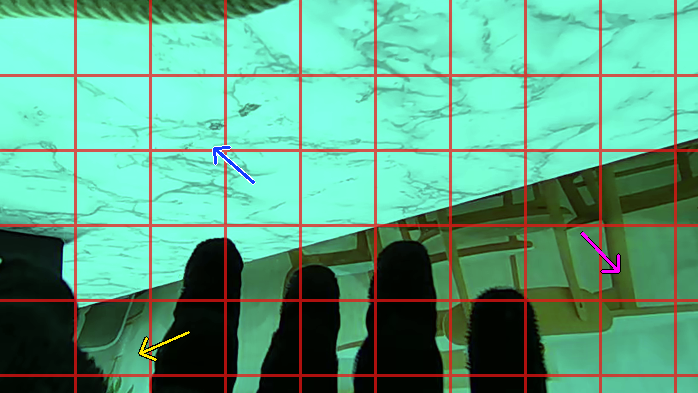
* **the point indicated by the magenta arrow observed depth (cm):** 57.5
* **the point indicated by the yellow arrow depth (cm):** 78.0
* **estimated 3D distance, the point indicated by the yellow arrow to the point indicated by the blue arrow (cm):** 64.6
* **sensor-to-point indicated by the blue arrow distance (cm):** 29.2
